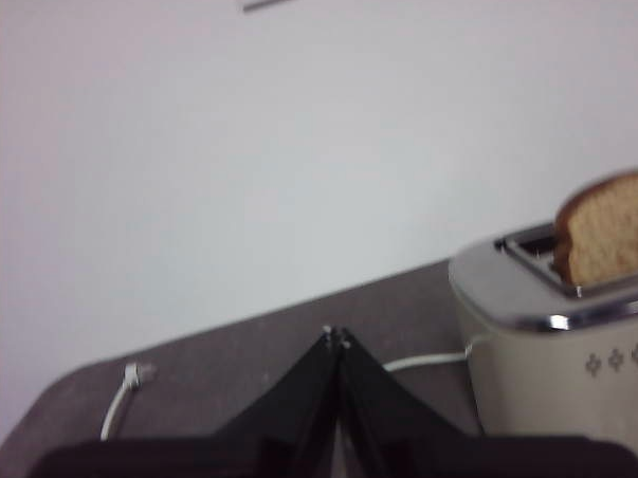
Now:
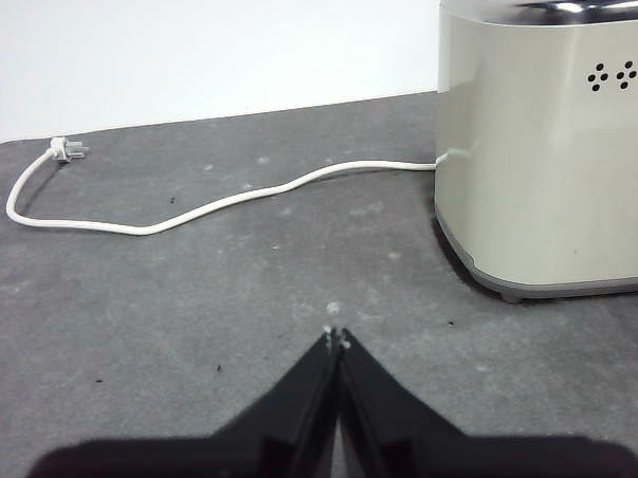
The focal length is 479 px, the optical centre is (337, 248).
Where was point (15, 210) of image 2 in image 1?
hidden
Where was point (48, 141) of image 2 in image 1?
[121, 365]
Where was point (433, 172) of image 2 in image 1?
[466, 364]
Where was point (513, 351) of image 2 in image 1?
out of view
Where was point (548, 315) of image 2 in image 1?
out of view
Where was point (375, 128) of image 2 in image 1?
[406, 310]
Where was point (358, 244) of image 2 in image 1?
hidden
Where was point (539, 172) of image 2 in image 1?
hidden
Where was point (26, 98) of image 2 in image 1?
[99, 328]
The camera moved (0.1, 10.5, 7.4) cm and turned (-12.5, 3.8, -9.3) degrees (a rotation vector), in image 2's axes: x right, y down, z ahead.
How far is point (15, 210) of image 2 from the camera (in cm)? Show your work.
Same point in image 1: hidden, so can't triangulate
Estimated depth ≈ 49.6 cm
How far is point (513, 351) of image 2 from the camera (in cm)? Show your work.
Same point in image 1: out of view, so can't triangulate
Estimated depth ≈ 28.0 cm
